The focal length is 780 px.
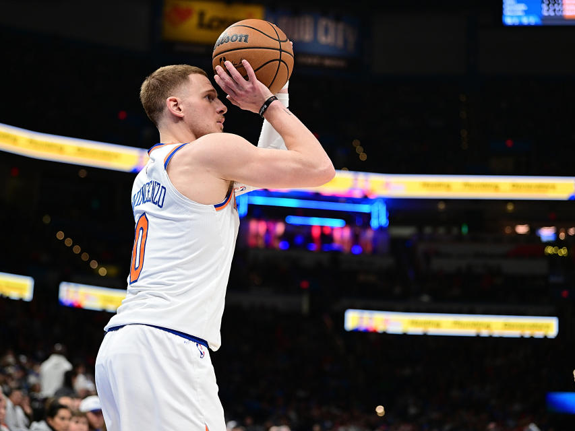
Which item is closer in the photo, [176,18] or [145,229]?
[145,229]

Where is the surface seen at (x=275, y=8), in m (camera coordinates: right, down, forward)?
(-0.43, -7.33, 27.43)

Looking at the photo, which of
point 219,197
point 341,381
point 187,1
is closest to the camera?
point 219,197

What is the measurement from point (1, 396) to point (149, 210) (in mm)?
4773

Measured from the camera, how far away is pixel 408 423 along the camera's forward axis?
67.3ft

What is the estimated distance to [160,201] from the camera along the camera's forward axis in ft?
9.19

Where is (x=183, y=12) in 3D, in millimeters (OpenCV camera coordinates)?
(-3661, -7121, 27140)

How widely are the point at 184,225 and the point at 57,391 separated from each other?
303 inches

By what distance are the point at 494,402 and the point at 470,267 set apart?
6.62 meters

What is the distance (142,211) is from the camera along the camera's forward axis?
2892 mm

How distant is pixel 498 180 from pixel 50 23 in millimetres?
16062

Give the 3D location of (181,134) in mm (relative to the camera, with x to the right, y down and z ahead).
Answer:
(-410, -315, 3004)

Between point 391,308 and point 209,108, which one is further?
point 391,308

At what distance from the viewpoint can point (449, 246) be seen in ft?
90.5

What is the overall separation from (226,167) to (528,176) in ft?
82.7

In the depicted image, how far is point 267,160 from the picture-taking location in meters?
2.74

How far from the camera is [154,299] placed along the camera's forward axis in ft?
8.76

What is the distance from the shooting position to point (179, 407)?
2.53 m

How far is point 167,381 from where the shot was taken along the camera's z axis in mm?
2555

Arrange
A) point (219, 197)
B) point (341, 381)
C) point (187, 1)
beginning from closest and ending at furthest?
point (219, 197) → point (341, 381) → point (187, 1)

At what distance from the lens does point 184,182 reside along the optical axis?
9.05ft

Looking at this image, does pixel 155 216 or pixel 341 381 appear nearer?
pixel 155 216

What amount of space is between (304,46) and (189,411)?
85.5ft
